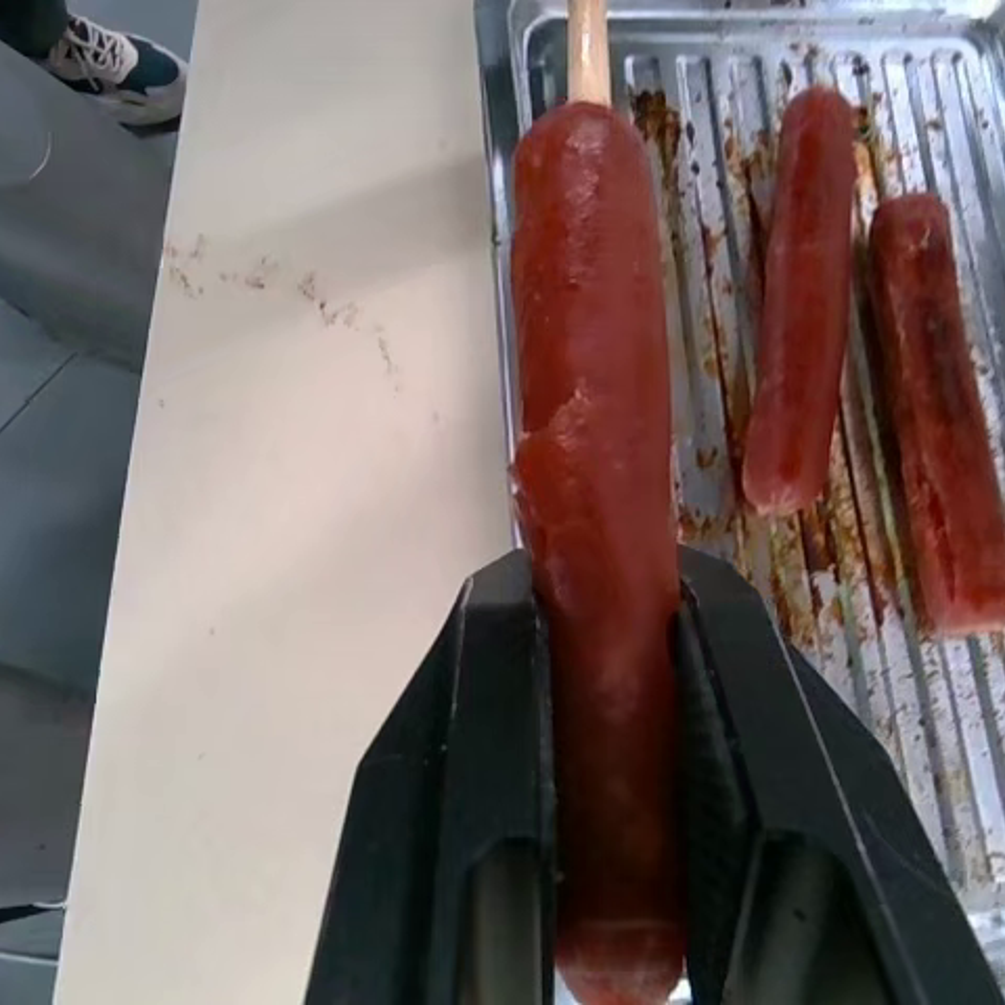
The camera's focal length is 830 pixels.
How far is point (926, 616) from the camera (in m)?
0.18
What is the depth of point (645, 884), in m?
0.07
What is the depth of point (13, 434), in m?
0.84
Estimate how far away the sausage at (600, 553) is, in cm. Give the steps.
Actual span ≈ 1.4 cm
Endpoints: (532, 557), (677, 549)
Span in pixels = √((677 - 532)² + (557 - 549)²) = 145 px
Distance = focal length × actual span / span in pixels = 830 × 1.4 / 145 = 8.0 cm
